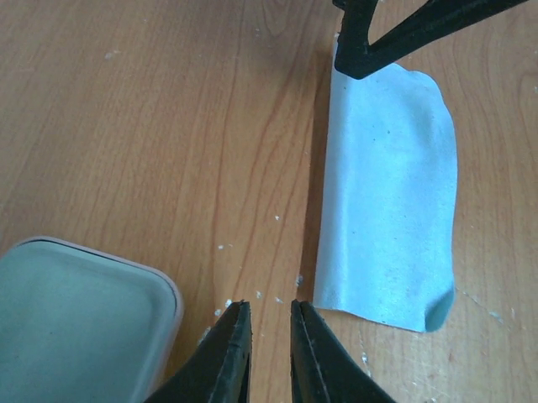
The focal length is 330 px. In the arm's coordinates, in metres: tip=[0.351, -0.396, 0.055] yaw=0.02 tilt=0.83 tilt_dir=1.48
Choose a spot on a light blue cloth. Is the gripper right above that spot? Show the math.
Light blue cloth: at (383, 270)
Where the gripper would land: (259, 327)
Error right in the image ~ 0.055 m
Error up in the image ~ 0.024 m
Image right, in the arm's axes = (cos(yaw), sin(yaw)) = (cos(0.02), sin(0.02)) = (1.000, 0.020)
Image up, in the arm's axes = (-sin(yaw), cos(yaw)) = (-0.020, 1.000)
Move = error right * image right + error up * image up = 0.055 * (1.000, 0.020) + 0.024 * (-0.020, 1.000) = (0.055, 0.025) m
Target = tip + move = (0.351, -0.396) + (0.055, 0.025) = (0.406, -0.371) m
Distance to move = sqrt(0.055**2 + 0.025**2) = 0.060 m
Lined up (within 0.02 m)? 0.060 >= 0.02, so no
